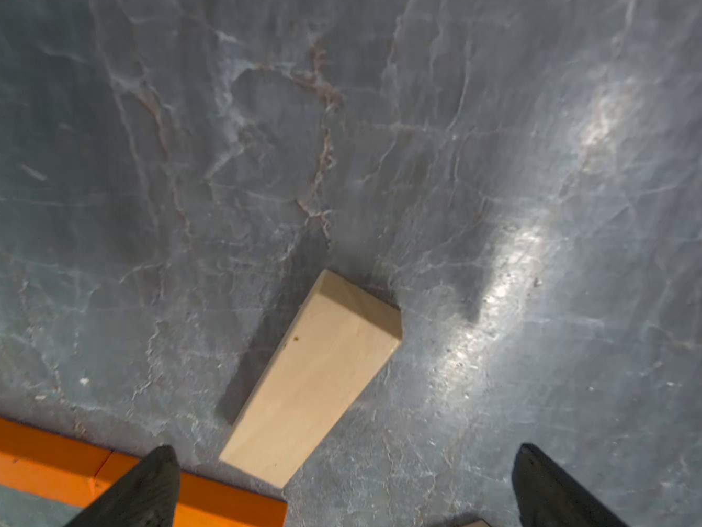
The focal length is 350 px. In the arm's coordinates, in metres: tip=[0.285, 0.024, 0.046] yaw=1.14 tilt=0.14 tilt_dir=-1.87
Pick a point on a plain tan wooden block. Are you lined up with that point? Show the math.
Plain tan wooden block: at (343, 336)
Spot straight below the gripper: (360, 397)
Offset right in the image ≈ -0.006 m
Offset up in the image ≈ 0.023 m
Image right, in the arm's axes = (cos(yaw), sin(yaw)) = (cos(1.14), sin(1.14)) = (0.418, 0.909)
Image up, in the arm's axes = (-sin(yaw), cos(yaw)) = (-0.909, 0.418)
Move = offset right × image right + offset up × image up = -0.006 × (0.418, 0.909) + 0.023 × (-0.909, 0.418) = (-0.023, 0.004) m
Goal = tip + move = (0.285, 0.024) + (-0.023, 0.004) = (0.262, 0.028) m
Distance to move = √((-0.023)² + 0.004²) = 0.023 m
Lined up (within 0.02 m)? 0.023 ≥ 0.02, so no
